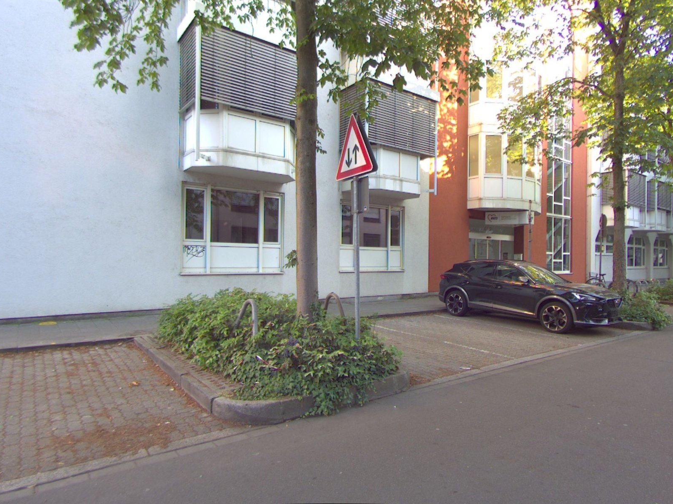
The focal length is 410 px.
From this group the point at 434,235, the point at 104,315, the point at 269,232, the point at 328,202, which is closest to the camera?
the point at 104,315

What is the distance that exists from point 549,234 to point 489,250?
3.39 meters

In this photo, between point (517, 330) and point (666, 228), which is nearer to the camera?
point (517, 330)

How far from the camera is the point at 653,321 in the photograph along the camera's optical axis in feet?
32.4

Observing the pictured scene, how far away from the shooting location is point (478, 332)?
8.53 metres

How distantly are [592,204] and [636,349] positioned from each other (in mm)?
19260

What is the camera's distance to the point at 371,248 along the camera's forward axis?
13.5 metres

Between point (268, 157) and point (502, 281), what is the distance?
251 inches

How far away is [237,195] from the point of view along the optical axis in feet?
47.5

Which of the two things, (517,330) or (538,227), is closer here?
(517,330)

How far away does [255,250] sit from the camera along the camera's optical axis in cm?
1103

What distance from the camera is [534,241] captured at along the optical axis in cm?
2005

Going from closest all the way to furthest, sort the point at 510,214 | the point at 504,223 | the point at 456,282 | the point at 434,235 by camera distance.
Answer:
the point at 456,282 → the point at 434,235 → the point at 510,214 → the point at 504,223

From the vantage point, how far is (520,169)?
54.4 feet

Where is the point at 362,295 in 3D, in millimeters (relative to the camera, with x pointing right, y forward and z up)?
(827, 13137, -1312)

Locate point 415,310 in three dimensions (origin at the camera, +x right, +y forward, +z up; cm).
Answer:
(214, 1112, -152)

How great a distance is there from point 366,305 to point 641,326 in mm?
6546

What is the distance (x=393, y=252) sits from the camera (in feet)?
46.2

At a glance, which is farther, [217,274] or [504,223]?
[504,223]

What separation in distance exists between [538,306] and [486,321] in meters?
1.19

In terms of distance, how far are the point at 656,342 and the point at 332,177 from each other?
6940 mm

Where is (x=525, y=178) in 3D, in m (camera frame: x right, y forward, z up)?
(7.70, 16.85, 2.87)

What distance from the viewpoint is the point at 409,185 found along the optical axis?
41.7ft
